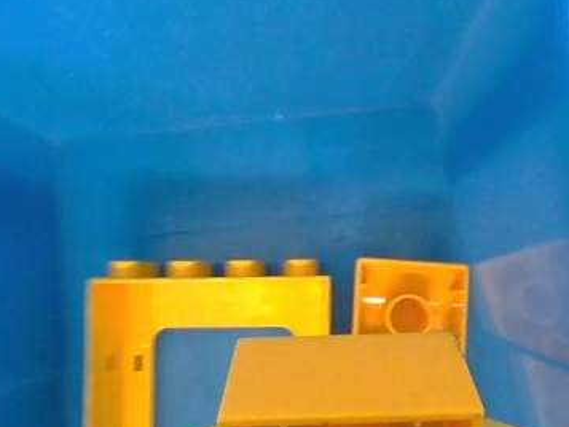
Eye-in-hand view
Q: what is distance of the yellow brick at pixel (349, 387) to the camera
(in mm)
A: Roughly 77 millimeters
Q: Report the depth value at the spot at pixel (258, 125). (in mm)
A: Roughly 201 millimeters
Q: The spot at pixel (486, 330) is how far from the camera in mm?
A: Roughly 160 millimeters
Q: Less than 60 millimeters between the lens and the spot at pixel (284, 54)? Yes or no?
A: No
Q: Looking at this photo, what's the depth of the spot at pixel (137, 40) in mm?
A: Roughly 135 millimeters
